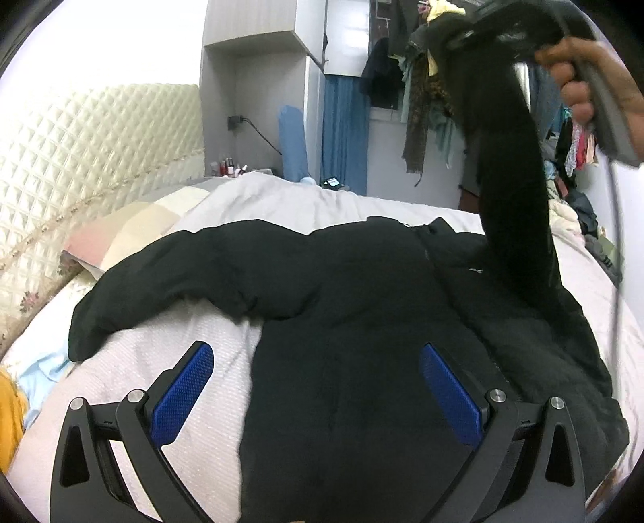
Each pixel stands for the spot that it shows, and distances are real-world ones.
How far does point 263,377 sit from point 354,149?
2136mm

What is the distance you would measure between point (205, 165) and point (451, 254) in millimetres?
1105

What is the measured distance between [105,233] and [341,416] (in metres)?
0.610

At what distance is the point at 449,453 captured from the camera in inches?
5.70

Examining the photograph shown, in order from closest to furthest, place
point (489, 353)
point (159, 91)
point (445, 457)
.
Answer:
point (445, 457), point (489, 353), point (159, 91)

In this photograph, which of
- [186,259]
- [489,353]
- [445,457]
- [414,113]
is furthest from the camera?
[414,113]

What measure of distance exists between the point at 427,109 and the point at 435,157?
956 millimetres

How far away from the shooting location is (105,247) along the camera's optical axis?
1.327ft

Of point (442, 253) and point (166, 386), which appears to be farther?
point (442, 253)

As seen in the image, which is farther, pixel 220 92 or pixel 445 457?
pixel 220 92

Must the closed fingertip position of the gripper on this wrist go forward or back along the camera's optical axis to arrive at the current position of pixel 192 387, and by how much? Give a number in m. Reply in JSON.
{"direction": "back", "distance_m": 0.044}

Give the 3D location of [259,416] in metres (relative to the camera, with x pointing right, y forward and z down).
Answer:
(-0.048, 0.181, 0.123)

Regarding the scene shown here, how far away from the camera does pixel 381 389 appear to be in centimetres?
22.5

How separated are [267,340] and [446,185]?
2446 millimetres

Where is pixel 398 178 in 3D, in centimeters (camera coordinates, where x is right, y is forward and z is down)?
(77.3, 216.9, -87.3)

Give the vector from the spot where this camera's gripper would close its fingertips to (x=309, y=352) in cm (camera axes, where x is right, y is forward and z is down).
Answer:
(-0.9, 14.3, 5.9)

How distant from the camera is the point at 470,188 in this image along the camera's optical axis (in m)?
1.891

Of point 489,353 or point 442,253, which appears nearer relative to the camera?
point 489,353

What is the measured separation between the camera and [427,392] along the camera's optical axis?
8.34 inches

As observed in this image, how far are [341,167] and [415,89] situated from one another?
3.309ft

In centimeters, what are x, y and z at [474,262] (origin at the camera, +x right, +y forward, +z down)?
(34.0, 45.9, -1.8)

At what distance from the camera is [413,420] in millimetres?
186

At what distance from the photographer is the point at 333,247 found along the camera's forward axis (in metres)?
0.473

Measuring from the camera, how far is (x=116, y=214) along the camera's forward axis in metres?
0.490

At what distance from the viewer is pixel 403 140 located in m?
1.940

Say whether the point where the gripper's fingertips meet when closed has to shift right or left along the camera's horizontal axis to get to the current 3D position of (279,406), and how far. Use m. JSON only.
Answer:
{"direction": "left", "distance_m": 0.033}

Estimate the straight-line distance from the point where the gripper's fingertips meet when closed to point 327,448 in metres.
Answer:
0.119
